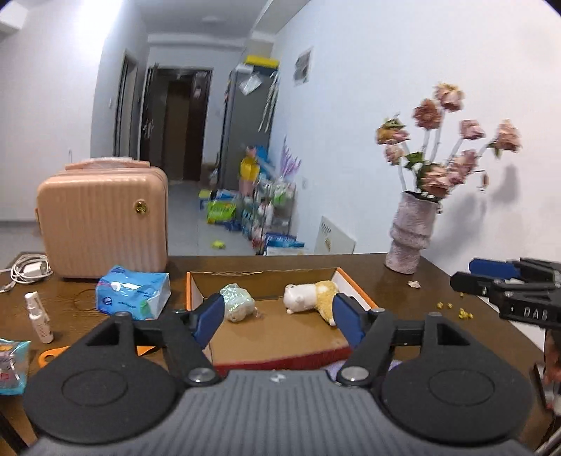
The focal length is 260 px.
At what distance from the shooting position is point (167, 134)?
13.382 feet

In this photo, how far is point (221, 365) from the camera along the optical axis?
29.5cm

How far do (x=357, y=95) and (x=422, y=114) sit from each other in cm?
101.1

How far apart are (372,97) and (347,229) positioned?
0.756m

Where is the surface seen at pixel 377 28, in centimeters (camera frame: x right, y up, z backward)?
(53.9, 113.2, -103.7)

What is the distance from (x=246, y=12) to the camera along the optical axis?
8.091 feet

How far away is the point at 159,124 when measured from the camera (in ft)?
12.966

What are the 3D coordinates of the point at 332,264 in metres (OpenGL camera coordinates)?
(0.156, -0.089, -0.752)

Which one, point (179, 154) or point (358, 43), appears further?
point (179, 154)

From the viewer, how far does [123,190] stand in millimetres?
433

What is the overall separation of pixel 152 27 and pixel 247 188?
3159 mm

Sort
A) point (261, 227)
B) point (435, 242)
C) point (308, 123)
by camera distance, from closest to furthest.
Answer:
point (435, 242), point (308, 123), point (261, 227)

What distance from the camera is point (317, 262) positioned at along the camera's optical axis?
752mm

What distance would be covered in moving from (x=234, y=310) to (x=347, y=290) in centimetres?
24.0

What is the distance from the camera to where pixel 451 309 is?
1.890 feet

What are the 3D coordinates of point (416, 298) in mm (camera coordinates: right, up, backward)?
(365, -172, -619)

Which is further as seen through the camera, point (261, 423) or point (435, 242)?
point (435, 242)

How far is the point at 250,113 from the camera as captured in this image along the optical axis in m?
2.797

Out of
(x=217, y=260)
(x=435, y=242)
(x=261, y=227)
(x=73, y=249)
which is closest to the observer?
(x=73, y=249)

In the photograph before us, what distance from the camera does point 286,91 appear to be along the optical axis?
243.2cm

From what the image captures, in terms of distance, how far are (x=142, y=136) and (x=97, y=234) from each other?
4235 mm

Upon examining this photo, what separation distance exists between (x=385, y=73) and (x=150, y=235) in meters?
1.271
